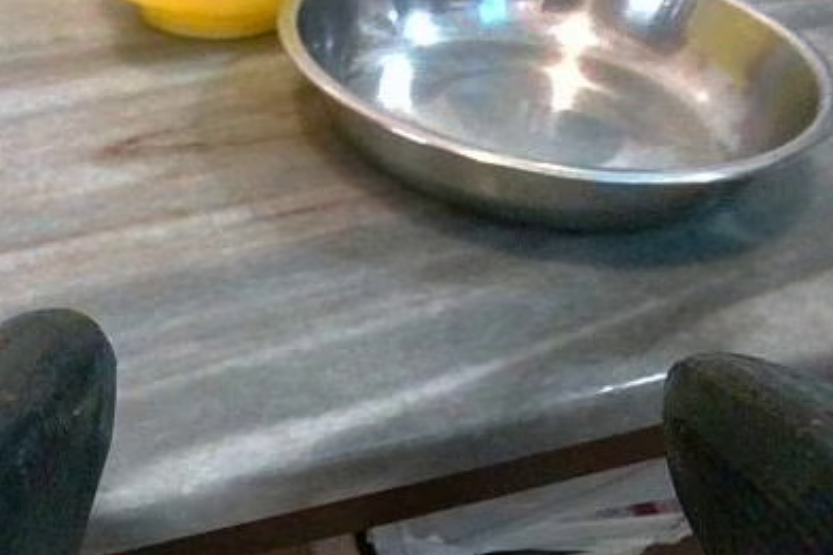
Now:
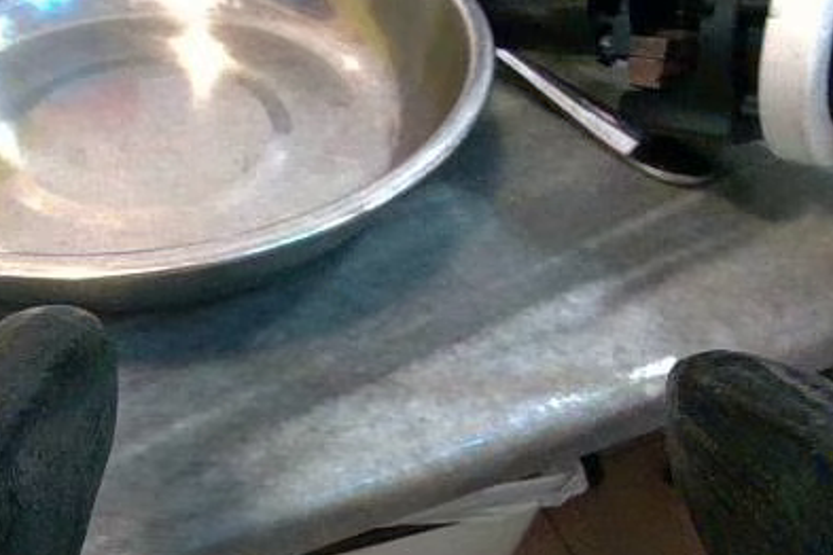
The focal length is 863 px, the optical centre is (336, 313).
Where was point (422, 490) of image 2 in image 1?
[826, 363]
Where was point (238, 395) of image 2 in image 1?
[679, 291]
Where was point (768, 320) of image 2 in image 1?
out of view
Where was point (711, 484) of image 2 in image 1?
on the gripper
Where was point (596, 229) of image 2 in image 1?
out of view
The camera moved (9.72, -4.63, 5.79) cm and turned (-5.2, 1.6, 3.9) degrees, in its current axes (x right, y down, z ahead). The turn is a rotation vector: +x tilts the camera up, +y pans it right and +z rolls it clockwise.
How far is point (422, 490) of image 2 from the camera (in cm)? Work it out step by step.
Match in image 1: (826, 363)
Lens distortion: small
With the camera's turn undone = (826, 363) rotated by (5.2, -1.6, -3.9) degrees = (794, 252)
Shift in x = 794 - 422 = 372 px
Pixels from centre = 794 - 336 = 458 px
Depth = (focal length · move right - pixels from centre · move ahead) / shift = (863 · 9.72 - 458 · 5.79) / 372 = (8388.36 - 2651.82) / 372 = 5736.54 / 372 = 15.4 cm
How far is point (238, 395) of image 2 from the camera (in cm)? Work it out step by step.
Match in image 1: (679, 291)
Lens distortion: small
With the camera's turn undone = (679, 291) rotated by (5.2, -1.6, -3.9) degrees = (649, 190)
Shift in x = 649 - 238 = 411 px
Pixels from centre = 649 - 336 = 313 px
Depth = (focal length · move right - pixels from centre · move ahead) / shift = (863 · 9.72 - 313 · 5.79) / 411 = (8388.36 - 1812.27) / 411 = 6576.09 / 411 = 16.0 cm
